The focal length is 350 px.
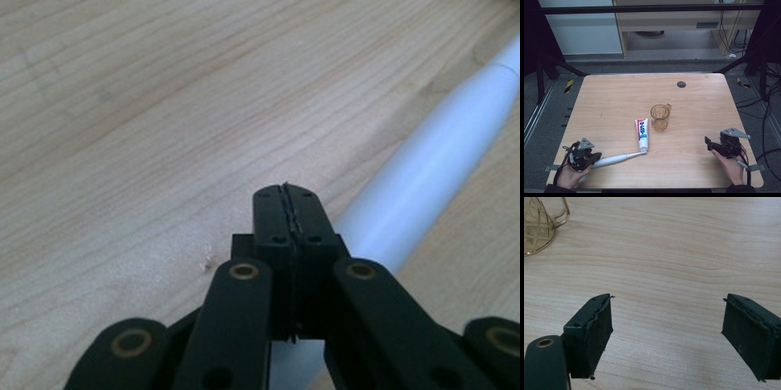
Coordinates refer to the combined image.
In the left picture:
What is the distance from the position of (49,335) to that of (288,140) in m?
0.11

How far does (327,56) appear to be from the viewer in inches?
6.03

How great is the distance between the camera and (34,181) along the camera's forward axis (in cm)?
12.6

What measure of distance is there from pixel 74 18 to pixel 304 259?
14.7 cm

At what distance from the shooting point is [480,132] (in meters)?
0.13

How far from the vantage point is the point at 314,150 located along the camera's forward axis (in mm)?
139

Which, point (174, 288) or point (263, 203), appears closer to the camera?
point (263, 203)

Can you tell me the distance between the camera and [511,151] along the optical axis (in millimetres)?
145

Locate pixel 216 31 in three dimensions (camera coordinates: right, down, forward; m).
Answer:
(-0.019, -0.071, 0.153)

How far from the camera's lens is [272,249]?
7.7 centimetres

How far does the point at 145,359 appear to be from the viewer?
5.3cm

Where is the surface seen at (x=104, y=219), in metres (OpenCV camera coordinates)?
(-0.056, 0.009, 0.124)

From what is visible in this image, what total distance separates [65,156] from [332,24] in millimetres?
126

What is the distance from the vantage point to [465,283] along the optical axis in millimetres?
127

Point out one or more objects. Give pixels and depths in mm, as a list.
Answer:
- white electric toothbrush (428, 174): 123 mm

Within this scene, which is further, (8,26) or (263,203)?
(8,26)

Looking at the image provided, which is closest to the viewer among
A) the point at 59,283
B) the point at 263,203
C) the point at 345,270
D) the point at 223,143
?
the point at 345,270
